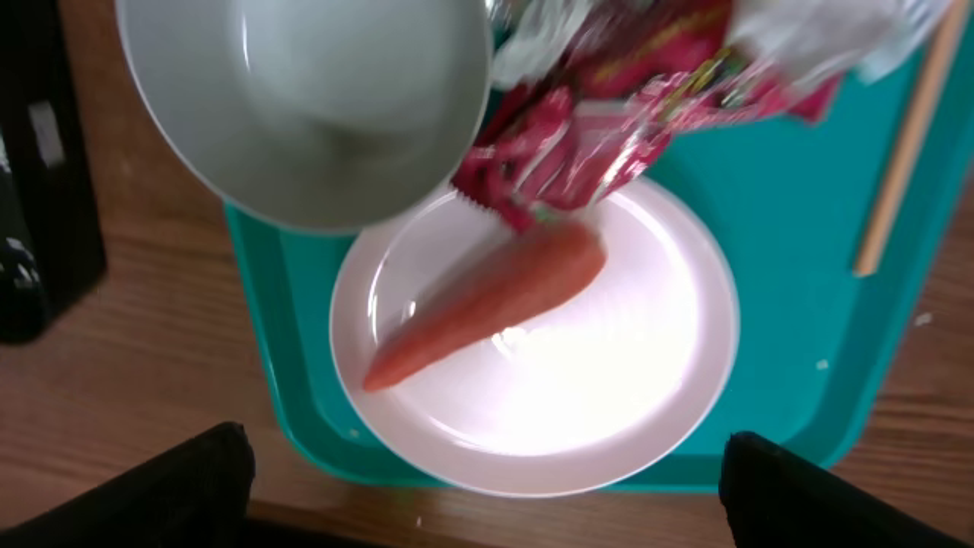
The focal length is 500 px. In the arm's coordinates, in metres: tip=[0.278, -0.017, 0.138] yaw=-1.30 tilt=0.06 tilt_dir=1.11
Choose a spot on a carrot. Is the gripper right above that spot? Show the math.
Carrot: at (539, 271)
Where the gripper would land: (501, 225)
Gap right in the picture ≈ 0.016 m
Gap up in the picture ≈ -0.011 m
Picture right, in the arm's axes = (cos(yaw), sin(yaw)) = (cos(-1.30), sin(-1.30)) = (0.267, -0.964)
Picture up, in the arm's axes = (-sin(yaw), cos(yaw)) = (0.964, 0.267)
Move = gap right * picture right + gap up * picture up = 0.016 * (0.267, -0.964) + (-0.011) * (0.964, 0.267) = (-0.006, -0.018) m
Goal = tip + move = (0.278, -0.017) + (-0.006, -0.018) = (0.272, -0.035) m
Length of the move = sqrt((-0.006)^2 + (-0.018)^2) = 0.019 m
Lined up (within 0.02 m)? 0.019 < 0.02, so yes
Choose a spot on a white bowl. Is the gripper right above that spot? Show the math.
White bowl: at (315, 96)
Where the gripper would land: (501, 225)
Gap right in the picture ≈ -0.077 m
Gap up in the picture ≈ 0.055 m
Picture right, in the arm's axes = (cos(yaw), sin(yaw)) = (cos(-1.30), sin(-1.30)) = (0.267, -0.964)
Picture up, in the arm's axes = (-sin(yaw), cos(yaw)) = (0.964, 0.267)
Move = gap right * picture right + gap up * picture up = -0.077 * (0.267, -0.964) + 0.055 * (0.964, 0.267) = (0.032, 0.089) m
Goal = tip + move = (0.278, -0.017) + (0.032, 0.089) = (0.310, 0.072) m
Length of the move = sqrt(0.032^2 + 0.089^2) = 0.095 m
Lined up (within 0.02 m)? 0.095 >= 0.02, so no
